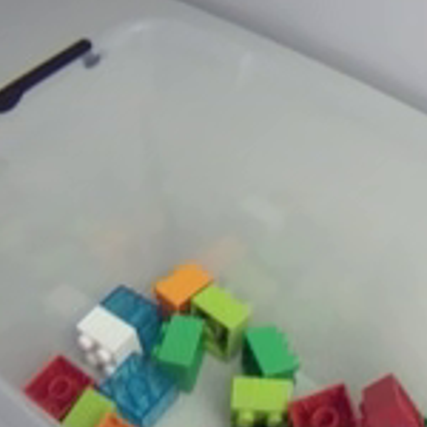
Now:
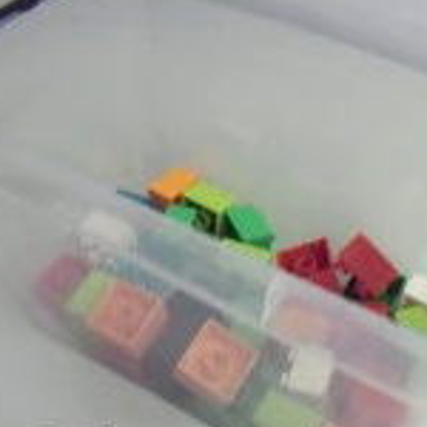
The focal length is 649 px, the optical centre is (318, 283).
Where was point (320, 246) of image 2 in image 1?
[339, 395]
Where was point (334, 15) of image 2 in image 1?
[379, 137]
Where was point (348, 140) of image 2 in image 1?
[383, 277]
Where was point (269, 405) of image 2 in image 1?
out of view
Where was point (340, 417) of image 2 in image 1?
out of view
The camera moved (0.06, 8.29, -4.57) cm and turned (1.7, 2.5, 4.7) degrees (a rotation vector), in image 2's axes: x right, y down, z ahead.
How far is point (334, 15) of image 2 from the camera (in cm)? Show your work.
In image 1: (379, 137)
Lens distortion: too large to triangulate
Estimated depth ≈ 31.2 cm
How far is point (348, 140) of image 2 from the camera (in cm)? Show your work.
In image 1: (383, 277)
Lens distortion: small
With the camera's turn undone = (383, 277) rotated by (-1.7, -2.5, -4.7) degrees = (355, 292)
Shift in y = 292 - 140 = 152 px
Pixels from centre = 292 - 283 = 9 px
Depth = (focal length × move down - pixels from centre × move ahead) / shift = (649 × 8.29 - 9 × (-4.57)) / 152 = (5380.21 - (-41.13)) / 152 = 5421.34 / 152 = 35.7 cm
